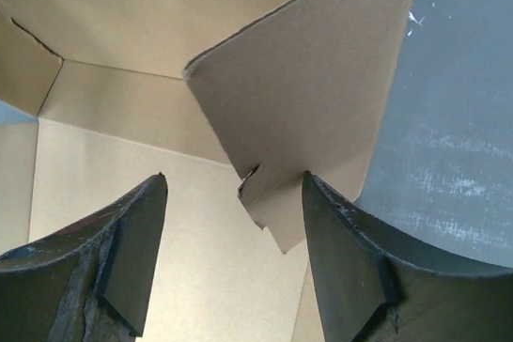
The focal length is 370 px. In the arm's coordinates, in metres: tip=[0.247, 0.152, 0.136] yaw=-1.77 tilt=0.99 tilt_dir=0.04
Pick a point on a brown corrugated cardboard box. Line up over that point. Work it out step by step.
Brown corrugated cardboard box: at (96, 20)
Spot straight below the gripper: (294, 173)
Error right in the image ~ -0.117 m
Error up in the image ~ 0.101 m
Image right, in the arm's axes = (cos(yaw), sin(yaw)) = (cos(-1.77), sin(-1.77)) = (-0.198, -0.980)
Image up, in the arm's axes = (-sin(yaw), cos(yaw)) = (0.980, -0.198)
Move = error right * image right + error up * image up = -0.117 * (-0.198, -0.980) + 0.101 * (0.980, -0.198) = (0.122, 0.095) m
Target = tip + move = (0.247, 0.152) + (0.122, 0.095) = (0.369, 0.247) m
Length of the move = sqrt(0.122**2 + 0.095**2) = 0.155 m
Lined up before moving (within 0.02 m)? 0.155 >= 0.02, so no
